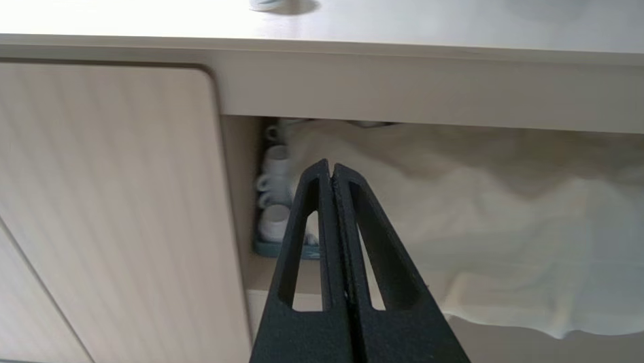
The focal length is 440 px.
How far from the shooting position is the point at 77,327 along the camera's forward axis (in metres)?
0.93

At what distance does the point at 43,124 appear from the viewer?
0.58 meters

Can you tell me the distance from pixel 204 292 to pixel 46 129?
39.4 cm

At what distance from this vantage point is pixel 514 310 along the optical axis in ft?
2.68

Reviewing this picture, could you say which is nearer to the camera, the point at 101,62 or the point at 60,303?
the point at 101,62

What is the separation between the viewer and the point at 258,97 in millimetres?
556

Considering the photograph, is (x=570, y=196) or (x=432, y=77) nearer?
(x=432, y=77)

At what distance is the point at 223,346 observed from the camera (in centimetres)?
94.1

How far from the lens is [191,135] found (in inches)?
23.07

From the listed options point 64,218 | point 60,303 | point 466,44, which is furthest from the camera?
point 60,303

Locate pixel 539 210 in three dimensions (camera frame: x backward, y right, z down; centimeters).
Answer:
(-78.1, 37.2, 4.9)

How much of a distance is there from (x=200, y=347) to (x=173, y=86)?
2.098 feet

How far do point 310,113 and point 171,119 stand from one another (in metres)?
0.18

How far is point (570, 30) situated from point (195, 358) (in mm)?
933

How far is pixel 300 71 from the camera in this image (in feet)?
1.74

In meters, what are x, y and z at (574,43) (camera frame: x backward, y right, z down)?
(-0.513, 0.280, -0.152)

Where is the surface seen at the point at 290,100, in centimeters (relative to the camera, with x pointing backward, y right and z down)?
(-55.7, -4.1, -10.2)

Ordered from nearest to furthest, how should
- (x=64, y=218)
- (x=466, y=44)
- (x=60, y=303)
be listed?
(x=466, y=44) < (x=64, y=218) < (x=60, y=303)

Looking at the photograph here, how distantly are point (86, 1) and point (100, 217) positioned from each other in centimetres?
32.6

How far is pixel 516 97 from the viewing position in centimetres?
54.1

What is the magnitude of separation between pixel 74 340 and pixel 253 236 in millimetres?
520

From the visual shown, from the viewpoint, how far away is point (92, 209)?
68.5cm
